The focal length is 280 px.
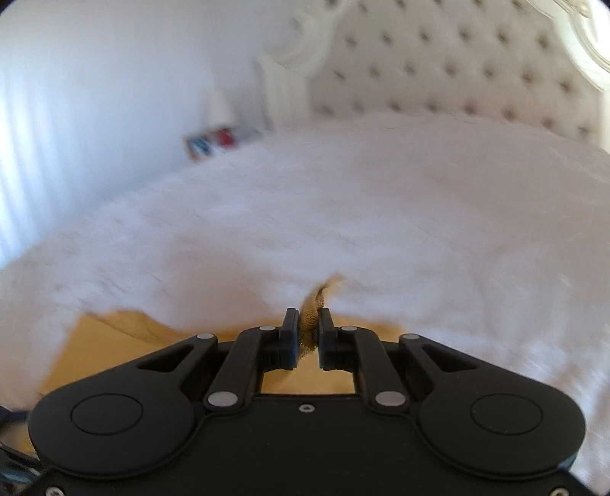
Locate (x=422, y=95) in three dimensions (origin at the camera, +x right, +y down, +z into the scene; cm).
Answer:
(43.1, -60.7, 89.8)

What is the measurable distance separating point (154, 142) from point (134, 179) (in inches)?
9.47

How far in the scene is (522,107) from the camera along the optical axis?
690mm

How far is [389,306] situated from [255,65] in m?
1.550

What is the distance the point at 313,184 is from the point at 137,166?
1.215m

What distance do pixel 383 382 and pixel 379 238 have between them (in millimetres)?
360

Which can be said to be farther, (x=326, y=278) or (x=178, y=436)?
(x=326, y=278)

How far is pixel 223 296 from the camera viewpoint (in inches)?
13.32

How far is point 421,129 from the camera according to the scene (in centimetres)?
75.3

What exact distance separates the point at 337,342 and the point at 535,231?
1.408 feet

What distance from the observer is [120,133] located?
1.173 m

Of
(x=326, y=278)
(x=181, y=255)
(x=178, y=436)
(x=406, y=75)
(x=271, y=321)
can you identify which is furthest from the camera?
(x=406, y=75)

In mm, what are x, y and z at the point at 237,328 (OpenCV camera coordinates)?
(-76, 78, 289)

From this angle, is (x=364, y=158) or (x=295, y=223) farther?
(x=364, y=158)

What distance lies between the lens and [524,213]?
39.0 centimetres

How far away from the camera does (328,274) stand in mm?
354

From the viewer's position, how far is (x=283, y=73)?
120.2cm

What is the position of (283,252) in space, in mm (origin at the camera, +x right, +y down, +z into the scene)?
(-38, -4, 410)

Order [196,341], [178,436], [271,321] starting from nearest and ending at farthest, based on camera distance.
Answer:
[178,436], [196,341], [271,321]

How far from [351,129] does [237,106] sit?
0.948m

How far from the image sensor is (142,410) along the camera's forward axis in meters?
0.047

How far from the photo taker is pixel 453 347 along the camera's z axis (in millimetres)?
232

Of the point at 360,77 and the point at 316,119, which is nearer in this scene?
the point at 360,77
